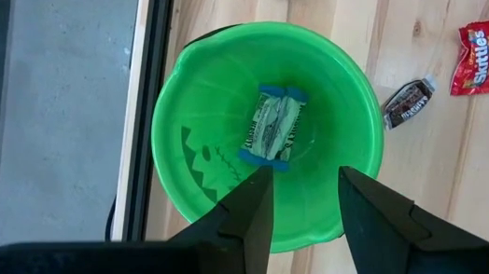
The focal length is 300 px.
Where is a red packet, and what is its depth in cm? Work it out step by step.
Pixel: (485, 75)
Endpoints: (480, 23), (486, 92)
Apparent span = sqrt((486 - 480)^2 + (92 - 23)^2) = 69 px
True span: about 7.4 cm
Distance from the camera = focal length * true span / apparent span = 300 * 7.4 / 69 = 32.2 cm
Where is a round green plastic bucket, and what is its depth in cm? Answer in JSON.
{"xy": [257, 53], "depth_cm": 24.9}
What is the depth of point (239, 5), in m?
0.342
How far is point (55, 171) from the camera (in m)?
1.271
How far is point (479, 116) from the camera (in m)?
0.332
